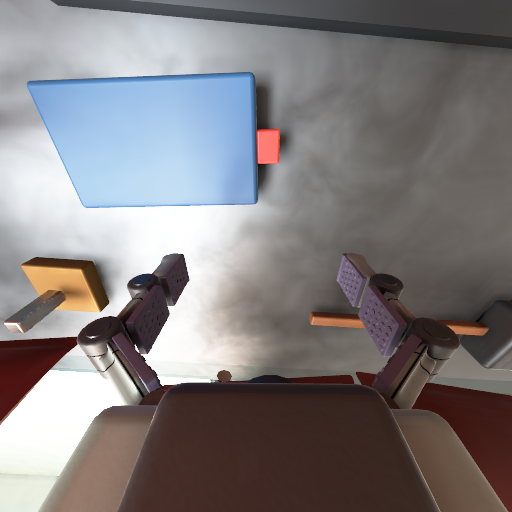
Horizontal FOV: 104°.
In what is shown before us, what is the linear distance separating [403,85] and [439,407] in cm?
32.9

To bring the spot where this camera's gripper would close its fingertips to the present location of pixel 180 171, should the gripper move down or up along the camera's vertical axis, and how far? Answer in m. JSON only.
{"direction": "up", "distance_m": 0.077}

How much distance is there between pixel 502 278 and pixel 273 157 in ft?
1.054

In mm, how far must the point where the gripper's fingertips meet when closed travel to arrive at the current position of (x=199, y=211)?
109

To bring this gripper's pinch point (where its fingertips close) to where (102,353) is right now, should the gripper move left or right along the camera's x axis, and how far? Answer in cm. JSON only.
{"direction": "left", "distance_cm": 6.4}

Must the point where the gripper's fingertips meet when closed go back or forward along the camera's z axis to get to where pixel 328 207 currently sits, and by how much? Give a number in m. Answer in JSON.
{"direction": "forward", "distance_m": 0.065}

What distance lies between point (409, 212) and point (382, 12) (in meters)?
0.157

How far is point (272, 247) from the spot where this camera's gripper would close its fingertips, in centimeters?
9.2

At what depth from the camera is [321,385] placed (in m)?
0.028

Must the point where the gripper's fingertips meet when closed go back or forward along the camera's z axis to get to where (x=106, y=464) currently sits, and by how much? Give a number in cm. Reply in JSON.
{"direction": "back", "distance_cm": 10.4}

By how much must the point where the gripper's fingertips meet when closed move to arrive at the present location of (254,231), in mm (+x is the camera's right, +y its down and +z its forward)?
(-6, -34, 79)

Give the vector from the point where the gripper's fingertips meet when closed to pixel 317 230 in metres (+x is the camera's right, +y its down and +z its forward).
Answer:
(0.063, -0.035, 0.077)

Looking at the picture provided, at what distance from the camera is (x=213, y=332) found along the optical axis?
0.303 meters

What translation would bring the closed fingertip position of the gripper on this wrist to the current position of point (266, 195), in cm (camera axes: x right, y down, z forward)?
(0.6, -6.8, 6.0)

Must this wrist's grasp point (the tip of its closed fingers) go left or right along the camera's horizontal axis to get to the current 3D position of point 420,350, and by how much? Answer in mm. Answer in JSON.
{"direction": "right", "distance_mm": 54}

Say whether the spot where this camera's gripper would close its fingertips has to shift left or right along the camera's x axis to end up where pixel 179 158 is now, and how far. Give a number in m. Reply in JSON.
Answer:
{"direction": "left", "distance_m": 0.065}

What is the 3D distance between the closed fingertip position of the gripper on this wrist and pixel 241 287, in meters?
0.126

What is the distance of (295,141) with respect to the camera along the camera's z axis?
0.175 meters

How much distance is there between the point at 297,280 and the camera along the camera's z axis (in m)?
0.252

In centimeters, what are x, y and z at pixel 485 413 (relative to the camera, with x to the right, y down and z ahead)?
(27.2, 18.7, 23.5)
